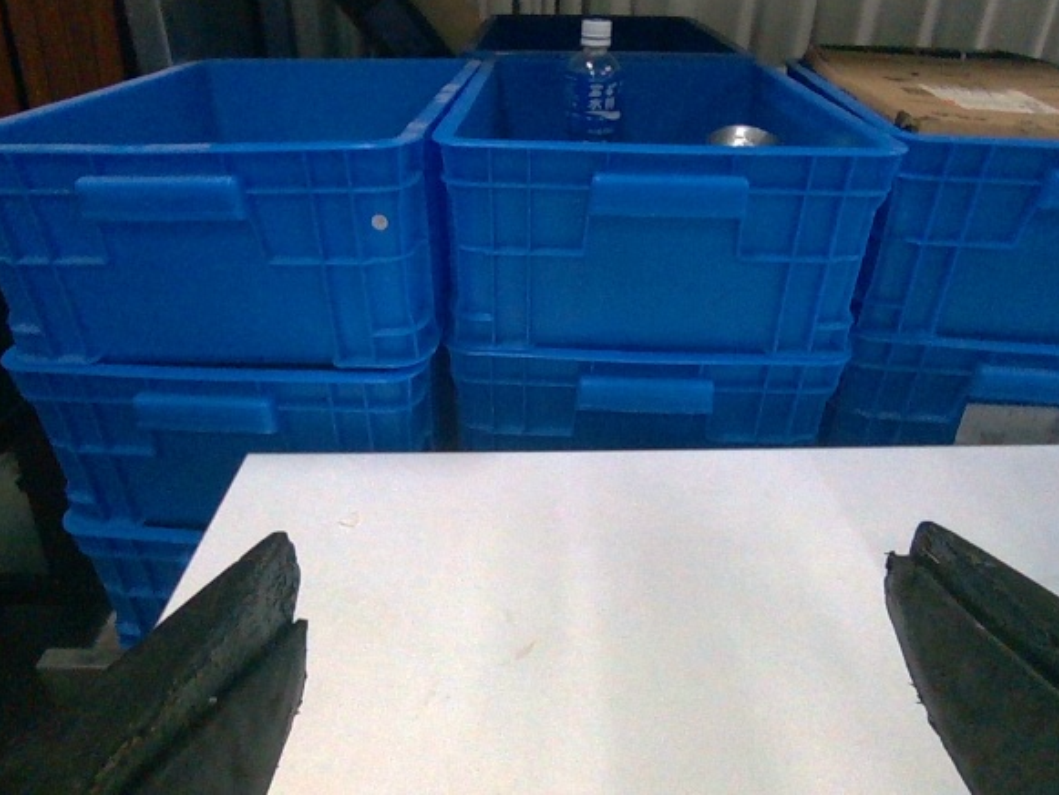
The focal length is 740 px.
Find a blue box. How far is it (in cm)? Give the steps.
Pixel: (542, 398)
Endpoints: (459, 398), (825, 405)
Size in pixels = √((825 − 459)² + (405 − 398)²) = 366 px
True size ≈ 29.2 cm
Distance = focal length × true size / size in pixels = 740 × 29.2 / 366 = 59.0 cm
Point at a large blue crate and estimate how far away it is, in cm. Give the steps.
Pixel: (658, 239)
Endpoints: (451, 204), (877, 204)
Size in pixels = 877 − 451 = 426 px
True size ≈ 29.2 cm
Distance = focal length × true size / size in pixels = 740 × 29.2 / 426 = 50.7 cm
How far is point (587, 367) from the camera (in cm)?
56.5
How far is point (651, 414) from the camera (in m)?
0.59
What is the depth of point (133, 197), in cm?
45.8
